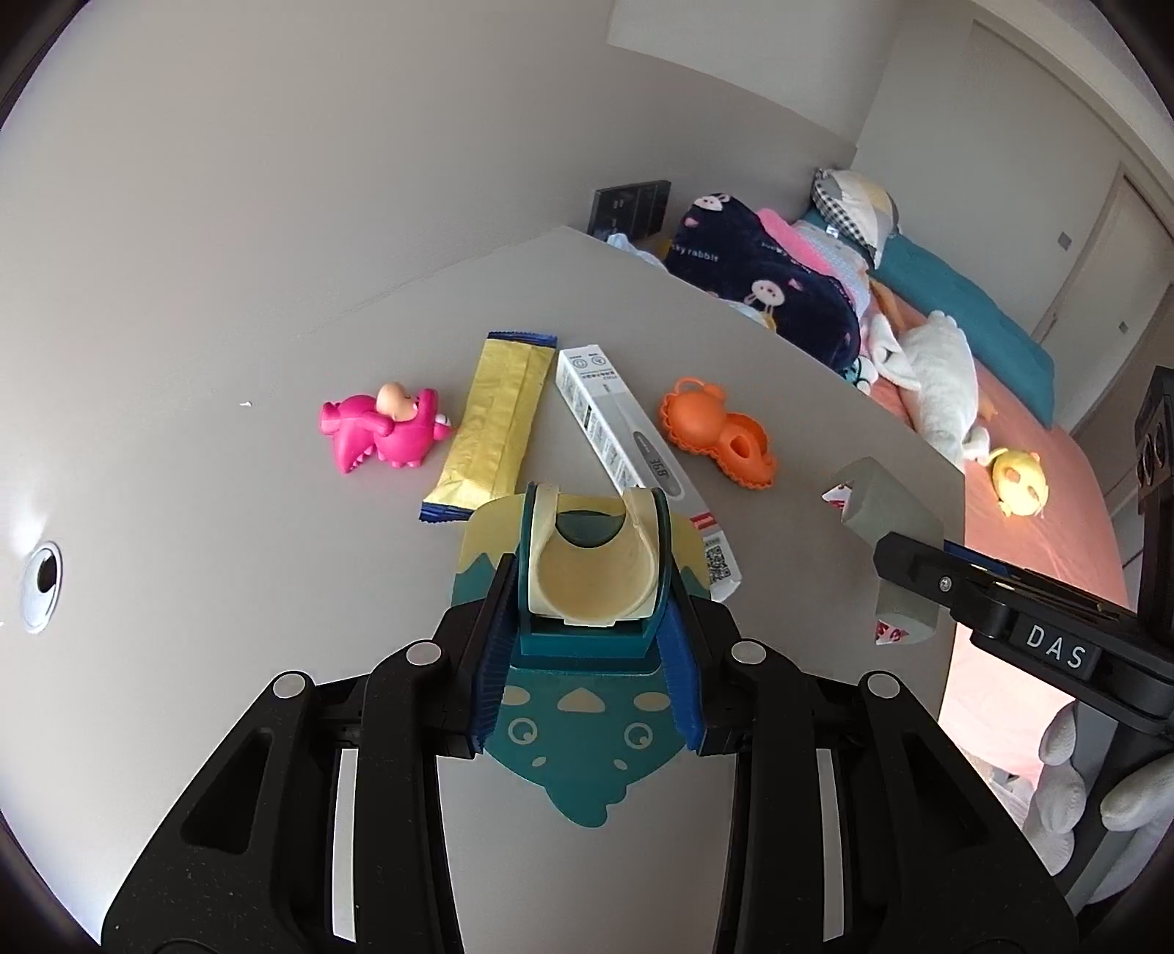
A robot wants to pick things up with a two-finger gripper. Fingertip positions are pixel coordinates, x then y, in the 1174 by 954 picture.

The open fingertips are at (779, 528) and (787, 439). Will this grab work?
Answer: No

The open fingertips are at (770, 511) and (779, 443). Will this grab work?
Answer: No

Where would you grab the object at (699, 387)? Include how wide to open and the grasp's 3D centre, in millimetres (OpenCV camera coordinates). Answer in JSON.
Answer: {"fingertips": [[657, 401], [779, 476]], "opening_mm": 90, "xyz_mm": [81, -18, 274]}

